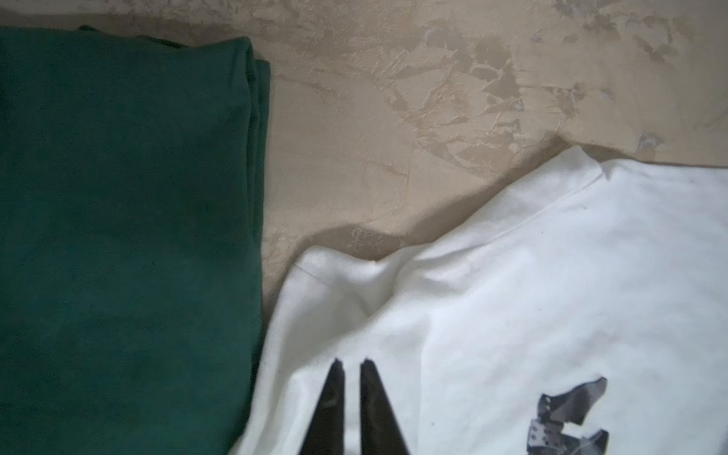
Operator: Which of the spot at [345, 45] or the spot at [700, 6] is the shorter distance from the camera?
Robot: spot at [345, 45]
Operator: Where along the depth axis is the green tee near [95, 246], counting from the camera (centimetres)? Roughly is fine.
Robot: 15
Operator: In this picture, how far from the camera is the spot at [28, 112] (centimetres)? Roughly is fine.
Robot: 14
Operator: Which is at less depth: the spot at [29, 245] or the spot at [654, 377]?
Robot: spot at [29, 245]
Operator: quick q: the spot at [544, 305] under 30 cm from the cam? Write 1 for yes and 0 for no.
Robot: 1
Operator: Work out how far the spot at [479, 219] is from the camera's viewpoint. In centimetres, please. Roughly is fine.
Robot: 20
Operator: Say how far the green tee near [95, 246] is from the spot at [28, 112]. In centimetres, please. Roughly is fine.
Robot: 7
